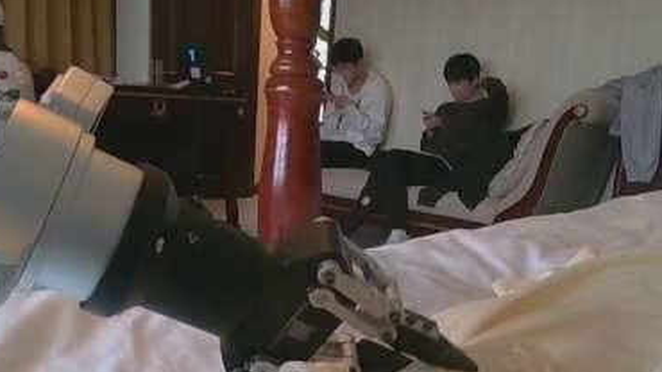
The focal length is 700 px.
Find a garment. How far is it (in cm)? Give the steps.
Pixel: (356, 124)
Endpoints: (349, 142), (367, 69)
Apparent size = sqrt((367 - 349)^2 + (142 - 69)^2) = 75 px
Real size ≈ 47.4 cm
Distance = focal length * real size / apparent size = 700 * 47.4 / 75 = 442.4 cm
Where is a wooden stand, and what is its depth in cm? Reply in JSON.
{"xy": [288, 181], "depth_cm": 103.2}
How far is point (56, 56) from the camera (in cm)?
519.0
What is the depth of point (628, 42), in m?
3.464
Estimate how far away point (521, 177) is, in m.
3.211
